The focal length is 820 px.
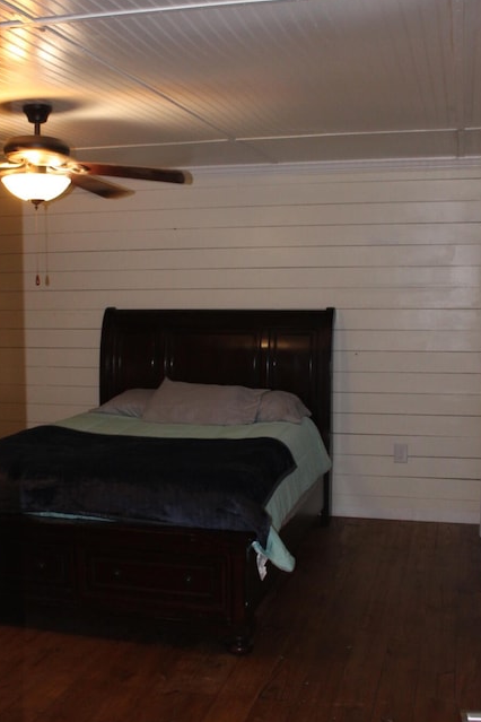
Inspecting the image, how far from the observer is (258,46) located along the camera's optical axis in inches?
118

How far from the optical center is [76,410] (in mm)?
6171

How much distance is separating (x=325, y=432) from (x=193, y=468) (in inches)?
73.9

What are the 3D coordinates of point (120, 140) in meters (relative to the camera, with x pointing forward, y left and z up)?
(4.81, 0.71, 1.30)

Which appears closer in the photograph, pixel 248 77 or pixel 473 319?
pixel 248 77

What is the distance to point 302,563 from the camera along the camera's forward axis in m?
4.74

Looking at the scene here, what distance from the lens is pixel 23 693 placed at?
3.16 metres

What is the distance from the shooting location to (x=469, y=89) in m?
3.66

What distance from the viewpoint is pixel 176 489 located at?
3.61 metres

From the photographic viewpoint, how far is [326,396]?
17.9 ft

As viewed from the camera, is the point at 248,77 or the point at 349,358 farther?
the point at 349,358

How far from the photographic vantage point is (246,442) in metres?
4.40

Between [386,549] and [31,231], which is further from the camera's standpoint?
[31,231]

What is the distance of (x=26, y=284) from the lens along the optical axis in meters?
6.18

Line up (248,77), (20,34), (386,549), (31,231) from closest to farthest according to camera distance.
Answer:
(20,34)
(248,77)
(386,549)
(31,231)

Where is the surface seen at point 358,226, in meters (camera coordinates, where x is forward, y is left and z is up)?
(5.52, -0.78, 0.89)

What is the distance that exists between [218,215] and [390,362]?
156 centimetres

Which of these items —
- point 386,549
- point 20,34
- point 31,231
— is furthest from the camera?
point 31,231

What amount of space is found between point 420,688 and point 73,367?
3694 mm

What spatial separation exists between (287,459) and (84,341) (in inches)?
92.3

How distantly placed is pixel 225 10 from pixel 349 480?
366 cm

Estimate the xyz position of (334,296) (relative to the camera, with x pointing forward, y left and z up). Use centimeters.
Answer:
(559, -63, 43)

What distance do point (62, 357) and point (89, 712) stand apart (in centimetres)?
349
